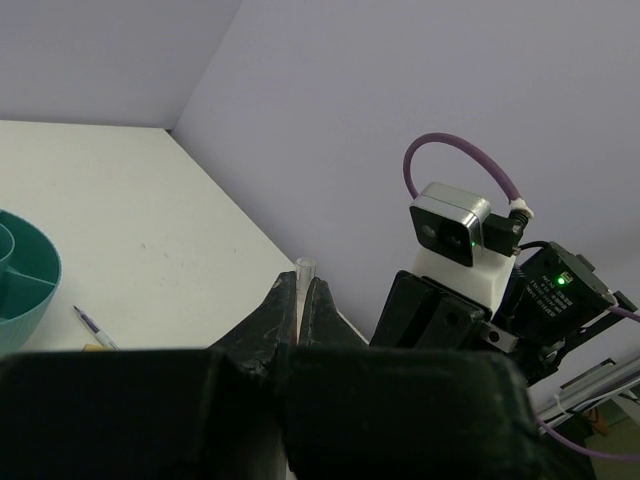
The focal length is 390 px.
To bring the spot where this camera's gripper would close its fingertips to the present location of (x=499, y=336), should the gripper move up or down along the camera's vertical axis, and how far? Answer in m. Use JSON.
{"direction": "down", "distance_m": 0.035}

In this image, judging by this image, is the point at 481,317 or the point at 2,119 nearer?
the point at 481,317

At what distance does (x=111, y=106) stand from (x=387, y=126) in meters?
0.539

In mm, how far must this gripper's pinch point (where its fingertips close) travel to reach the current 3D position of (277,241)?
757

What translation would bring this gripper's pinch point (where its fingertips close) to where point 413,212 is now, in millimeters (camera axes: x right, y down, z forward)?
(62, -35, 84)

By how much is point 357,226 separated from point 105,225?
1.513 ft

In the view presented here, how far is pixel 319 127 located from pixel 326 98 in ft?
0.190

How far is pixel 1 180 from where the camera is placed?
53.1 cm

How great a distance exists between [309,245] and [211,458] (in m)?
0.827

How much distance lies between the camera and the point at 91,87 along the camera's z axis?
69.9cm

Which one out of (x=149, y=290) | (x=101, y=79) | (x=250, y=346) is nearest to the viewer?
(x=250, y=346)

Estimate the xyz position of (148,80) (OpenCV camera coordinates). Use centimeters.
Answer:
(-34.6, -32.9, 78.5)

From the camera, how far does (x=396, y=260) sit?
0.797m

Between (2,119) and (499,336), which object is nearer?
(499,336)

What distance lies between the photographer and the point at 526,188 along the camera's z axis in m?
0.673

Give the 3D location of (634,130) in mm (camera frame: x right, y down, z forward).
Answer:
(480, -173, 593)

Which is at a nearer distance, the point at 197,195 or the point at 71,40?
the point at 71,40

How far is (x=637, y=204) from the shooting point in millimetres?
611

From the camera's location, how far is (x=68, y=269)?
0.498m

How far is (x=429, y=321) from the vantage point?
23.5 centimetres

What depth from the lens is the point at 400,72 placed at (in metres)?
0.717

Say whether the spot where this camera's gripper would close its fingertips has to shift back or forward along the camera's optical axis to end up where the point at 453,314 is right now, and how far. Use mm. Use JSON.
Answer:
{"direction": "forward", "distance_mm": 69}

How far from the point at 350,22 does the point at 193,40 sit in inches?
12.64

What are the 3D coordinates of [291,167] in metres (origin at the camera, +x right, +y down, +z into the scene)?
(-0.062, -0.164, 0.848)

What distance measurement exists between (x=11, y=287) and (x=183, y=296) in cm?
24.5

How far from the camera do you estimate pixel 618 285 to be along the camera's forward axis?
2.122ft

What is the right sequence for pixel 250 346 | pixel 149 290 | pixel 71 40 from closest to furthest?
pixel 250 346 → pixel 149 290 → pixel 71 40
